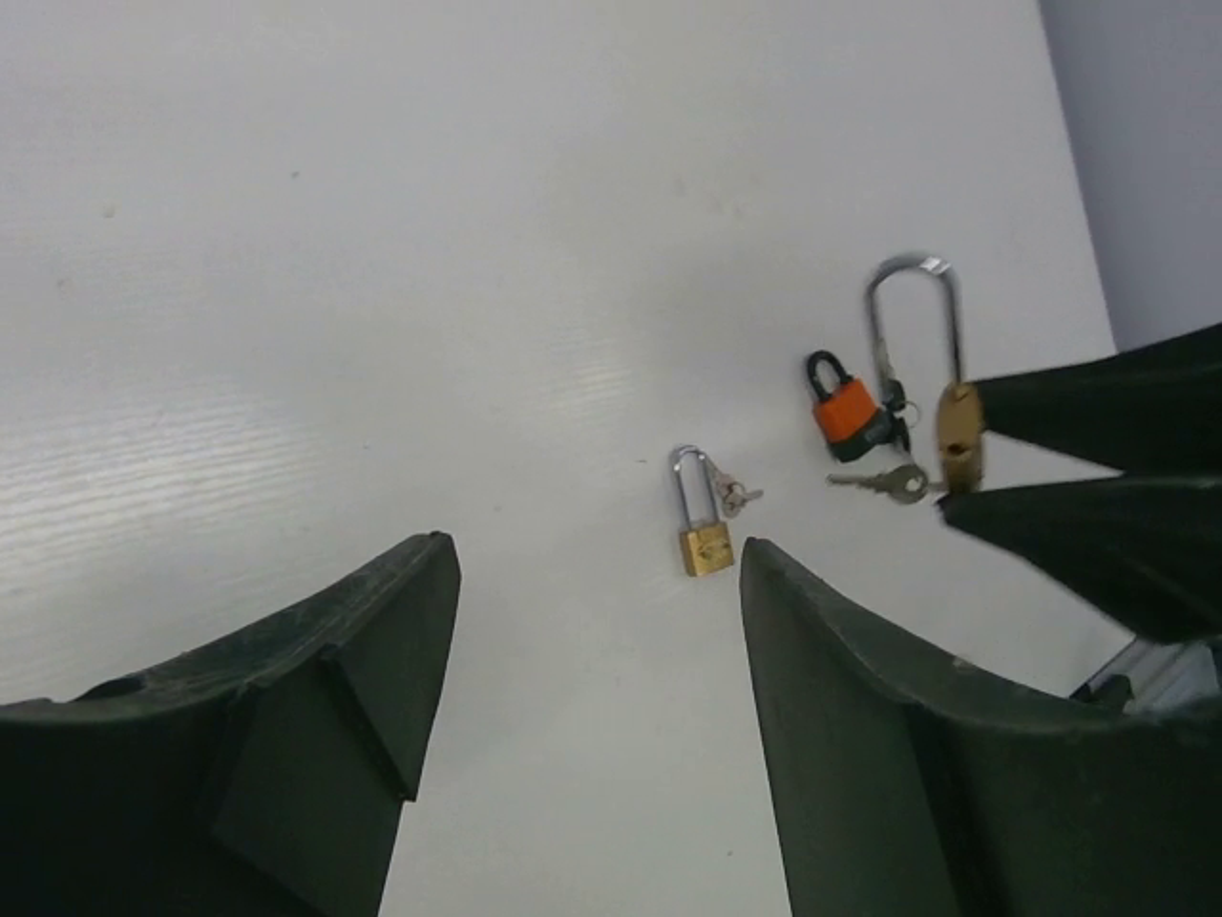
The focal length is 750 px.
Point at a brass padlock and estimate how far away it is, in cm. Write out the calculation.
Location: (707, 545)
Edges: (681, 448), (712, 572)
Span in the image = sqrt((712 - 681)^2 + (572 - 448)^2) = 128 px
Physical span: about 7.4 cm
Distance from the camera = focal length * physical span / span in the image = 750 * 7.4 / 128 = 43.4 cm
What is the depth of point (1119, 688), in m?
0.67
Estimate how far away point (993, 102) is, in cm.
66.5
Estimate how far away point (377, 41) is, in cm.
35.9
